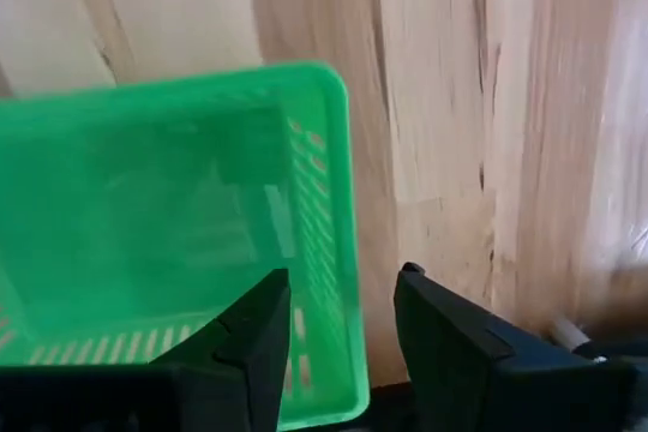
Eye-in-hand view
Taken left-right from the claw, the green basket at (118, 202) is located 8.7cm to the left.
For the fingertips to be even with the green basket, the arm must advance 5.2cm.
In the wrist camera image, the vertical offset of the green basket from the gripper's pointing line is 0.7cm up.
